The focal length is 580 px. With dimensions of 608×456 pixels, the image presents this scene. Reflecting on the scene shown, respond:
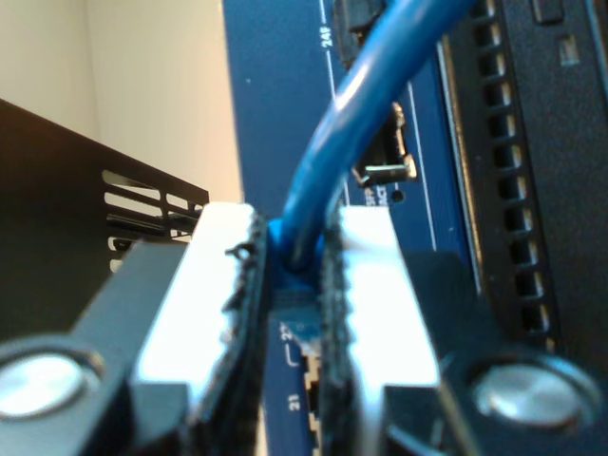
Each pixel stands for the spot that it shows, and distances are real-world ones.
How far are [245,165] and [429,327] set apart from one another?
0.209 feet

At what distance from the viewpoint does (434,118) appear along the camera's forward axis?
11.5 centimetres

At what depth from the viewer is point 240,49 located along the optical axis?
125 millimetres

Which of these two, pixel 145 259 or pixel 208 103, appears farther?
pixel 208 103

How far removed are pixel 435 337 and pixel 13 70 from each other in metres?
2.689

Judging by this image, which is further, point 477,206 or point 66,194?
point 66,194

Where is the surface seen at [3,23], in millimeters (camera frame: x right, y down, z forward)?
(-1256, -828, 2370)

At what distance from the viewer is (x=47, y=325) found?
0.293m

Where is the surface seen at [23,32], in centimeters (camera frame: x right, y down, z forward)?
(-124.6, -83.8, 252.1)

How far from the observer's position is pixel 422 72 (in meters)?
0.117

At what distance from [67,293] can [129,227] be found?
8.9 centimetres

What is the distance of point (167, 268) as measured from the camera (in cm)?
8.3

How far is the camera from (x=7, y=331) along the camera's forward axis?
265mm

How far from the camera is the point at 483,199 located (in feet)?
0.335

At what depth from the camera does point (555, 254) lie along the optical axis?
98mm

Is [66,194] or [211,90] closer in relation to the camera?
[66,194]

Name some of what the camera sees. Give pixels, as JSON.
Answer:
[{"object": "blue cable", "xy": [328, 161]}]

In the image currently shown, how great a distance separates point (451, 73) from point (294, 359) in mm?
63
